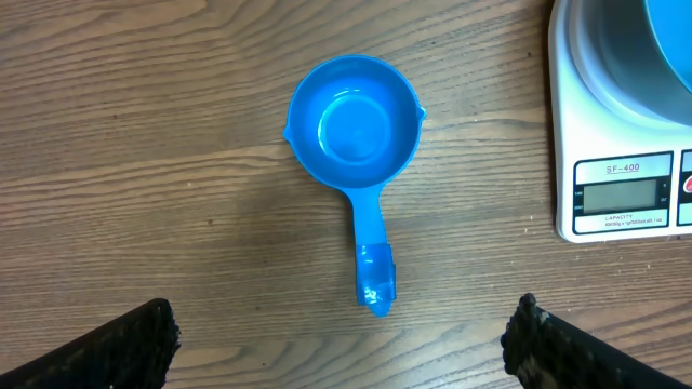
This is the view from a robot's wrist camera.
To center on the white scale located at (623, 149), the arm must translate right.
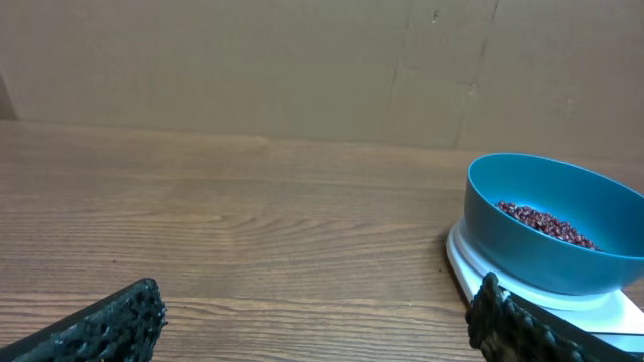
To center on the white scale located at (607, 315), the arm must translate right.
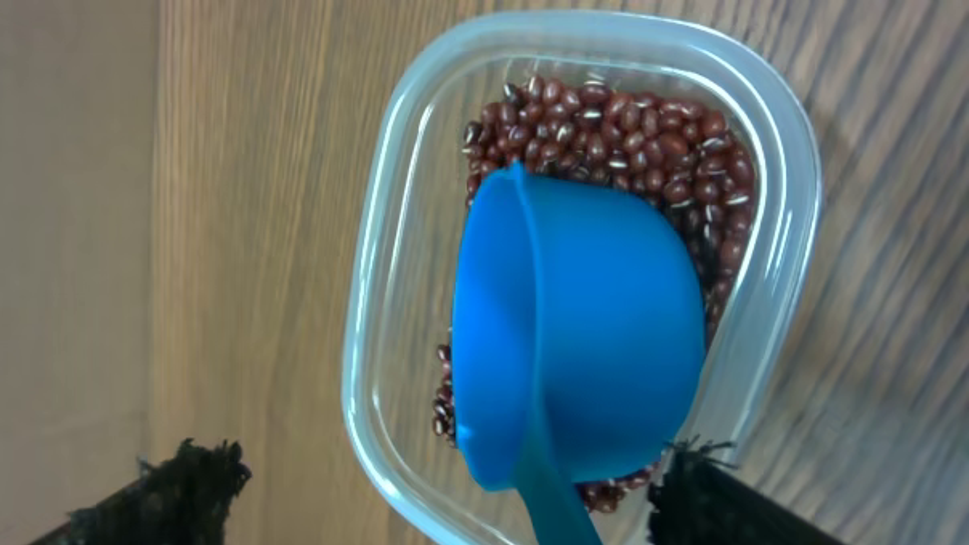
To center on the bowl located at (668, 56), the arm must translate right.
